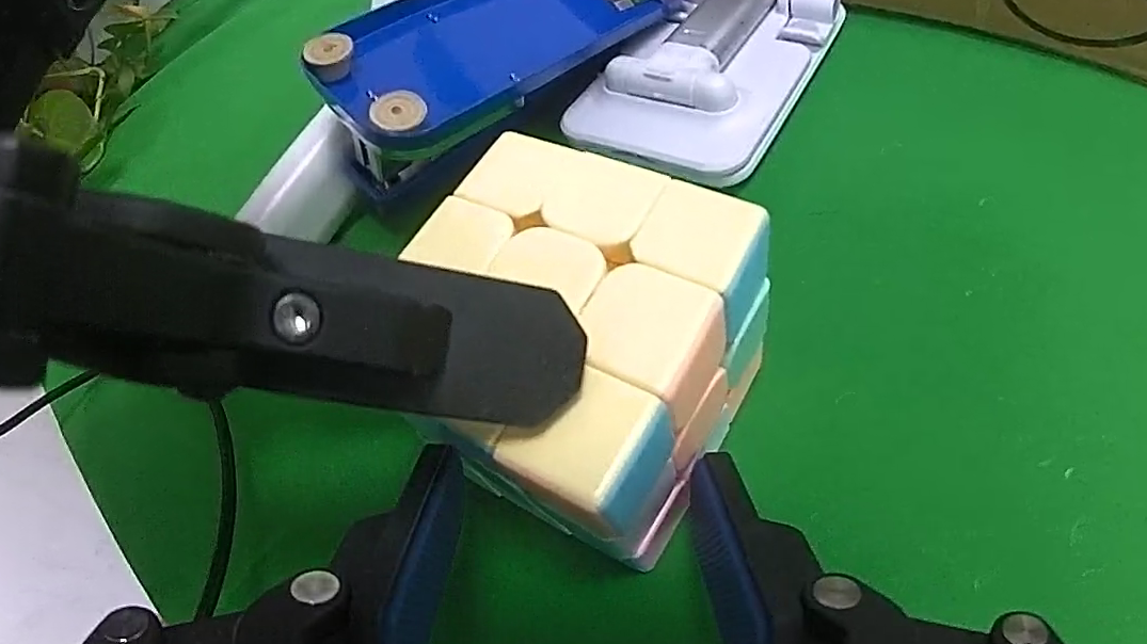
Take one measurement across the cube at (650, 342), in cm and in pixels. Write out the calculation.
Actual size ≈ 1.7 cm
Edges: (625, 380), (690, 283)
Apparent size = √((690 − 625)² + (380 − 283)²) = 117 px
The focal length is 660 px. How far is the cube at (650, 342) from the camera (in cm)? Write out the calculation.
Depth = focal length × actual size / apparent size = 660 × 1.7 / 117 = 9.6 cm
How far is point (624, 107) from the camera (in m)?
0.19
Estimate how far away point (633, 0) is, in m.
0.22
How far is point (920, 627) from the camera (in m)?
0.07
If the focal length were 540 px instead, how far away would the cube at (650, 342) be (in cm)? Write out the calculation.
Depth = focal length × actual size / apparent size = 540 × 1.7 / 117 = 7.8 cm
